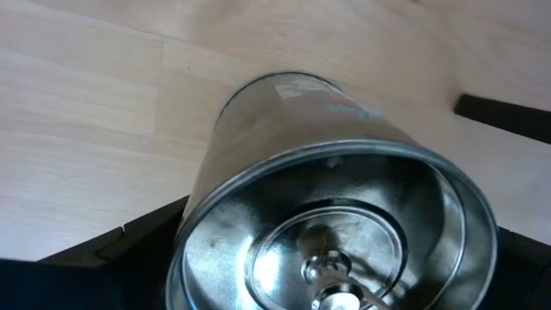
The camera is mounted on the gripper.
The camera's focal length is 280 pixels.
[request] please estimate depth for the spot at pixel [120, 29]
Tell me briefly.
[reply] Roughly 4.5 inches from the viewpoint.
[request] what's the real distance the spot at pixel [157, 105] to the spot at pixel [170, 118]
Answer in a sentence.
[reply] I get 0.3 inches.
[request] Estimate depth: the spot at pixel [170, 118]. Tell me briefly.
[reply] Approximately 5.2 inches.
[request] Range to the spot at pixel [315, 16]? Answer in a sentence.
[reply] That's 4.8 inches.
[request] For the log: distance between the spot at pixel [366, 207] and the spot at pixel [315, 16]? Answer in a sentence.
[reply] They're about 3.4 inches apart.
